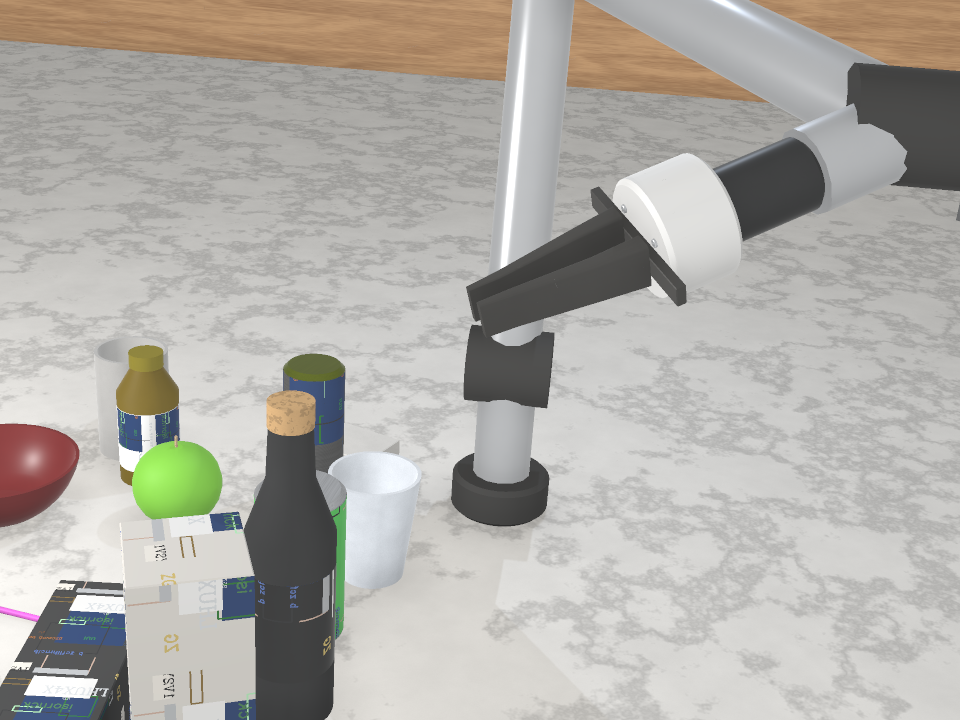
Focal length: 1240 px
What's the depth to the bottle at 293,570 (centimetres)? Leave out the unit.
78.0
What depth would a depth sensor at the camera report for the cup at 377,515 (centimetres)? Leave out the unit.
95.6
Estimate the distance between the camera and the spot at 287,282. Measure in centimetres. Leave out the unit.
164.0
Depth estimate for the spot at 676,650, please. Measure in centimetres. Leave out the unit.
94.1
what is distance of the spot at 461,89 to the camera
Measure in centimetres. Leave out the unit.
296.0
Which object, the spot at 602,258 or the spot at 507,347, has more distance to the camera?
spot at 507,347
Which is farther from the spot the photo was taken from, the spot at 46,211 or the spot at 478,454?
spot at 46,211
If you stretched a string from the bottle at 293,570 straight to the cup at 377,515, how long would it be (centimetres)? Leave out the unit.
18.0
